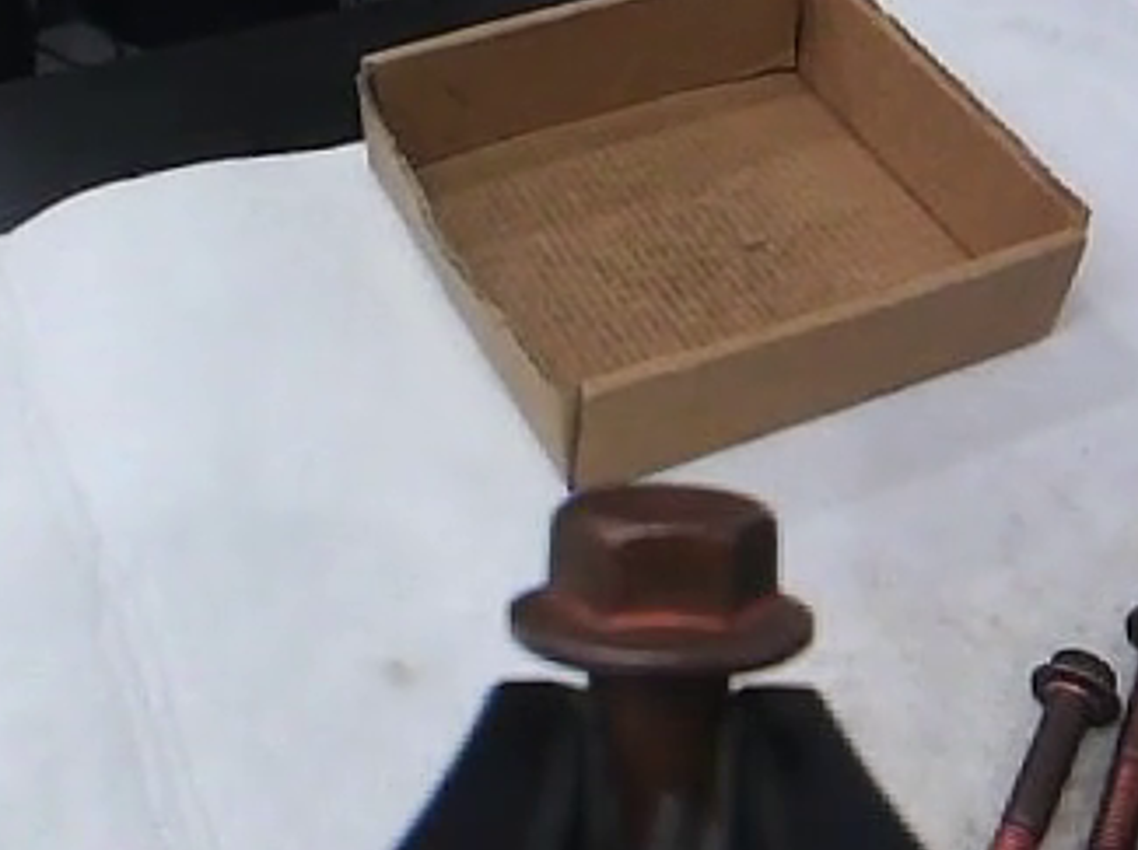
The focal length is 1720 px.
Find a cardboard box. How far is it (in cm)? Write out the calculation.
Location: (712, 211)
Edges: (447, 285), (981, 107)
Size in the image = √((981 − 447)² + (285 − 107)²) = 563 px
Physical size ≈ 16.7 cm
Distance = focal length × physical size / size in the image = 1720 × 16.7 / 563 = 51.0 cm
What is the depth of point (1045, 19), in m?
0.60
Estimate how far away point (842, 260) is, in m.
0.51
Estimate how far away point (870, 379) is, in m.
0.46
